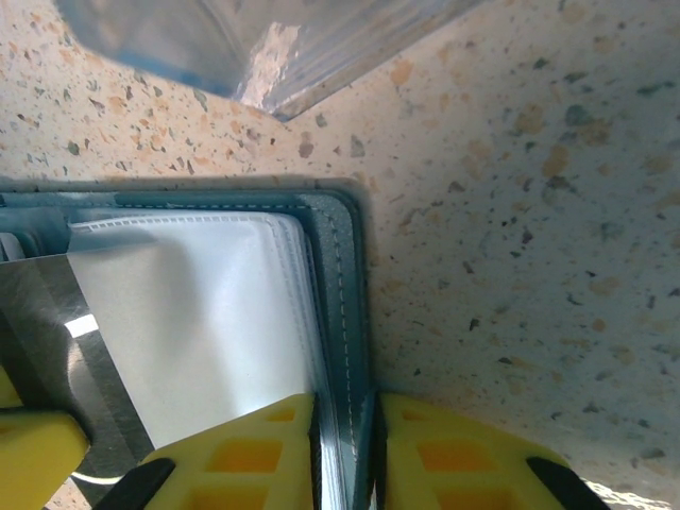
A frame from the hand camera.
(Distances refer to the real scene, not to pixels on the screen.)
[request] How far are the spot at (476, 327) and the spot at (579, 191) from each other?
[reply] Close to 2.9 cm.
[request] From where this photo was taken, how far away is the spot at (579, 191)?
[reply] 6.0 cm from the camera.
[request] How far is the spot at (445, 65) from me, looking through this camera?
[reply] The depth is 6.1 cm.
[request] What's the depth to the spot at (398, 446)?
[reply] It's roughly 6.6 cm from the lens.
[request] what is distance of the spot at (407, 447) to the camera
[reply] Looks like 6.5 cm.
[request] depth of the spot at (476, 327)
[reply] Around 7.6 cm.
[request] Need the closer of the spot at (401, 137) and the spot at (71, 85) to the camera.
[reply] The spot at (401, 137), by the look of it.
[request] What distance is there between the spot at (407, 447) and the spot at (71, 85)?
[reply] approx 10.1 cm
